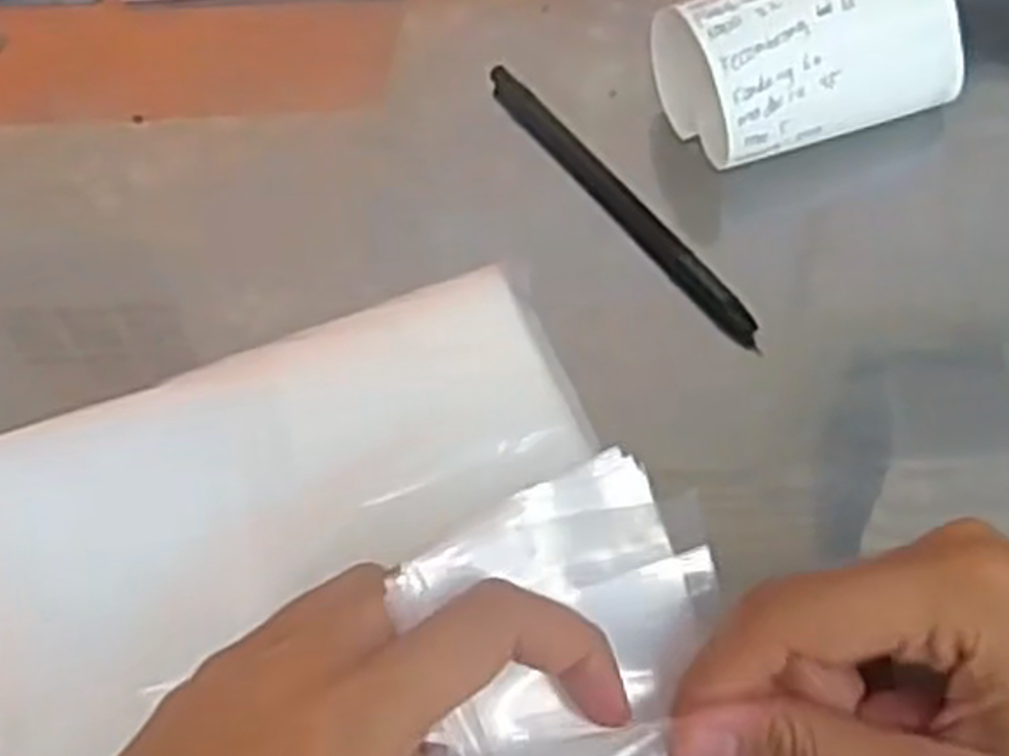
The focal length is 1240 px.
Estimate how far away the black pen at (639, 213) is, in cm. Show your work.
Edges: (490, 71), (759, 345)
Physical size parallel to the image plane ≈ 12.3 cm
Size in pixels = √((759 − 490)² + (345 − 71)²) = 384 px
Distance = focal length × physical size / size in pixels = 1240 × 12.3 / 384 = 39.7 cm
